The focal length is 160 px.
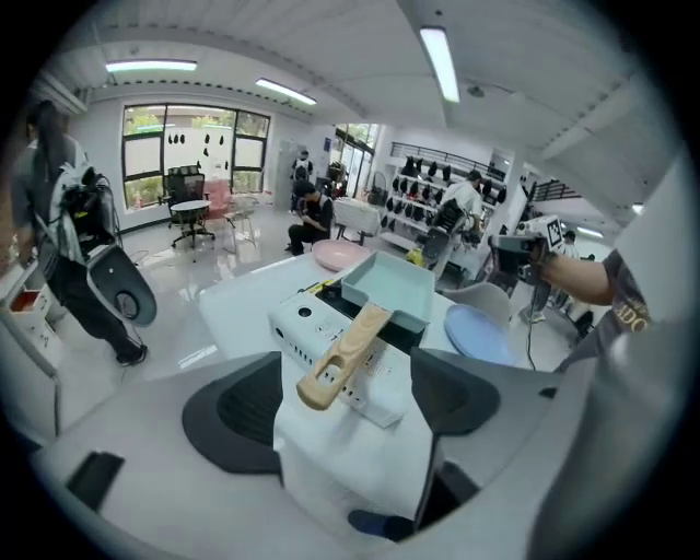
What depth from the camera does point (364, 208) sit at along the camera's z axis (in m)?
2.470

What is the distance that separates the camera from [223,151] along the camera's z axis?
2907 mm

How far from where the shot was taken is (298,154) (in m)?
3.807

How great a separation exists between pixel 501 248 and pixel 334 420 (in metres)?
0.458

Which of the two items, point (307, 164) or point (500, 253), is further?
point (307, 164)

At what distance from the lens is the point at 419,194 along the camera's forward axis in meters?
2.754

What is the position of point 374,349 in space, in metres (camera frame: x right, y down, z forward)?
(0.044, 0.123, 0.262)

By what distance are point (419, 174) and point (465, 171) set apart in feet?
2.807

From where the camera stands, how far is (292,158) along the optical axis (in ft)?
12.287

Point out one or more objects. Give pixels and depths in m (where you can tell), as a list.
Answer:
- pan (389, 286)
- stove (302, 324): 0.275 m
- handle (348, 352)

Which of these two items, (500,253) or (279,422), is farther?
(500,253)

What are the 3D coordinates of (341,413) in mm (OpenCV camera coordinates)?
(-11, 221, 218)

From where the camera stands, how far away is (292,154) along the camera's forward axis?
3.697m

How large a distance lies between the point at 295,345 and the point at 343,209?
2.596m

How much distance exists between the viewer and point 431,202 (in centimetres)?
268.7

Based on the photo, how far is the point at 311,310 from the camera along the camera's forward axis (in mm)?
303

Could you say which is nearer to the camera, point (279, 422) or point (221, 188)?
point (279, 422)

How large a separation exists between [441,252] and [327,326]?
6.866 feet
